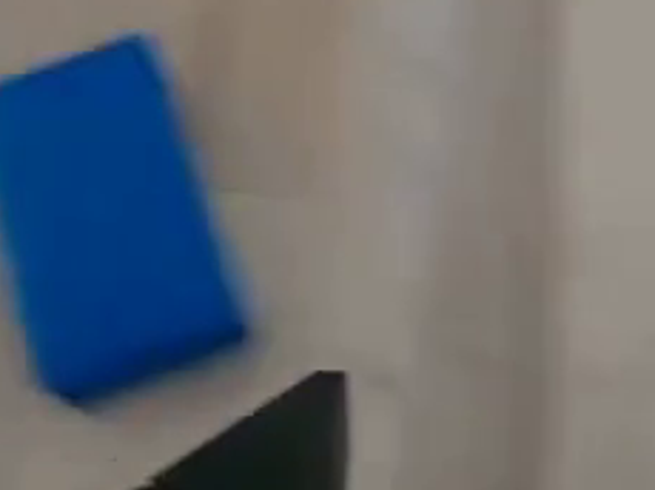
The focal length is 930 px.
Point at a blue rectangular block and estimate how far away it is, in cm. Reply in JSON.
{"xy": [106, 220], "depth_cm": 15.3}
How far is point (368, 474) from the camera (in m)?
0.15
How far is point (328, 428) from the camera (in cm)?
9.2
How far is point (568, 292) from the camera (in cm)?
16.6
